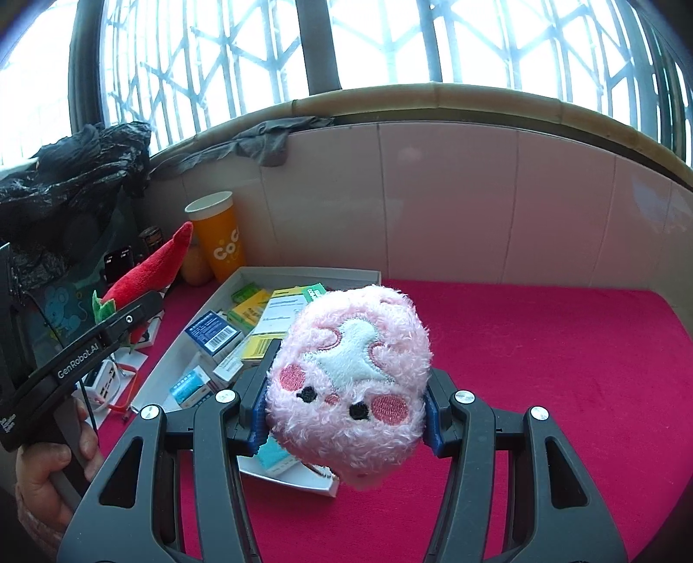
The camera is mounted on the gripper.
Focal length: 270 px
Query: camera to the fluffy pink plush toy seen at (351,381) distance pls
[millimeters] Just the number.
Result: 78
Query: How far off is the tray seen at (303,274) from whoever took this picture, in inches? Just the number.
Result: 16.6
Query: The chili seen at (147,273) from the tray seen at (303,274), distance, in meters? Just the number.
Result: 0.269
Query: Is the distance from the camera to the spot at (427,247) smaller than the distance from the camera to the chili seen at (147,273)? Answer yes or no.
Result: no
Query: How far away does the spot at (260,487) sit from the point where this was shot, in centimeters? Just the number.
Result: 18.8
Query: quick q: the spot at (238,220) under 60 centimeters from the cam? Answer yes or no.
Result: yes
